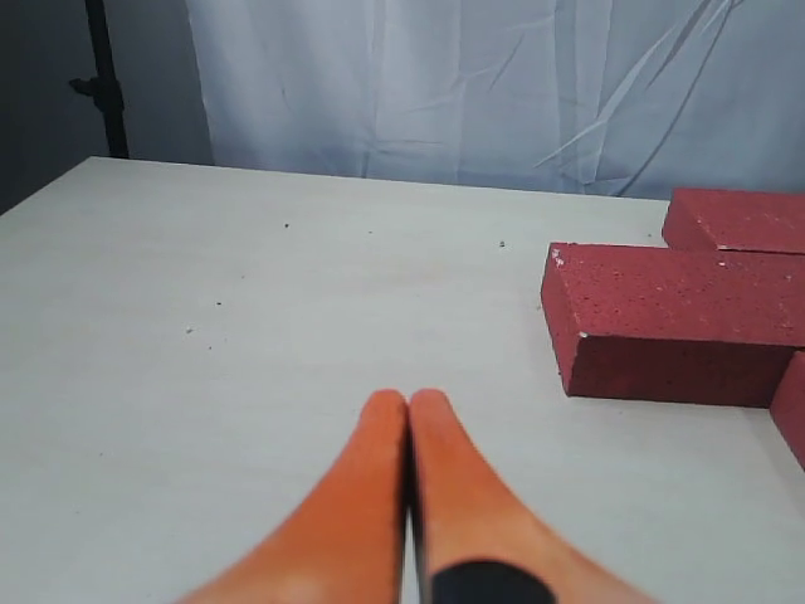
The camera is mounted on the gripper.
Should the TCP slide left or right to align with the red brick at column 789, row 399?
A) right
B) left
A
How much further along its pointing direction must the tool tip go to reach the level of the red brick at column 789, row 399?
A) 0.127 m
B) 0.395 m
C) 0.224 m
C
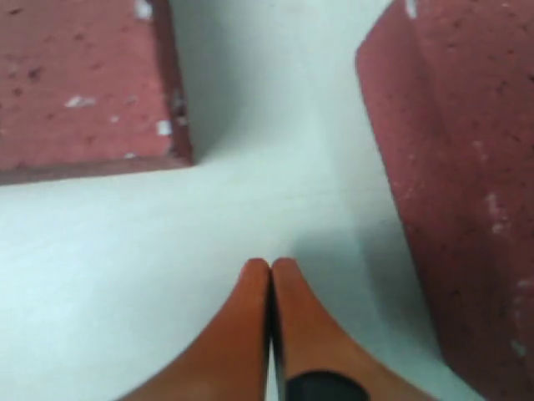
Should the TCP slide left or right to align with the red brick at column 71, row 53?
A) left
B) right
A
